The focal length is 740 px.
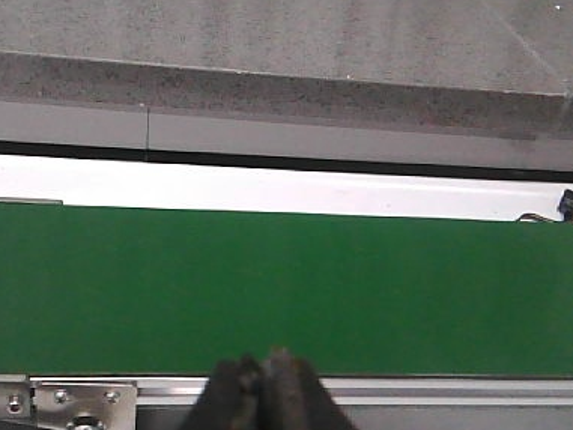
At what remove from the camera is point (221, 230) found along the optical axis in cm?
48.2

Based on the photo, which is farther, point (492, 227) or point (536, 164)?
point (536, 164)

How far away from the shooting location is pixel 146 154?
0.677m

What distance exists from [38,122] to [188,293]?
0.969ft

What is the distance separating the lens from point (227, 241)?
1.554ft

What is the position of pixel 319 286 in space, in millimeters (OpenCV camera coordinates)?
(20, 43, 448)

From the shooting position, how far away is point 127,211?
48.4cm

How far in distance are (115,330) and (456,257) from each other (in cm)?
22.9

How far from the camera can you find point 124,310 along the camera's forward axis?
16.01 inches

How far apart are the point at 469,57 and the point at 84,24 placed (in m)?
0.362

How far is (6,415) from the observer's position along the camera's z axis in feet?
1.167

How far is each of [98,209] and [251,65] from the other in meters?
0.225

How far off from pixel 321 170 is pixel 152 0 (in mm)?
237

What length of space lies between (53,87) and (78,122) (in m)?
0.041

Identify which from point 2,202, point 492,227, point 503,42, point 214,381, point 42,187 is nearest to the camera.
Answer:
point 214,381

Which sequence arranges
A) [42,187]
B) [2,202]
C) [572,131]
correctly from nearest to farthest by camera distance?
1. [2,202]
2. [42,187]
3. [572,131]

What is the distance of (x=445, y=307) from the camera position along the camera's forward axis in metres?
0.448

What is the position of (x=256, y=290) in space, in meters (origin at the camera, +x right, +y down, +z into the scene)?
(-0.018, 0.045, 0.436)

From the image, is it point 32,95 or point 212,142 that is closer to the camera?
point 32,95

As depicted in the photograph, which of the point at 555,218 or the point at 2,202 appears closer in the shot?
the point at 2,202

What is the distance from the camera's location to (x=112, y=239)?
1.499ft

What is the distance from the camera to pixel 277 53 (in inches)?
26.50

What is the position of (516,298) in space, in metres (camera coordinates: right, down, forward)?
(0.142, 0.052, 0.465)
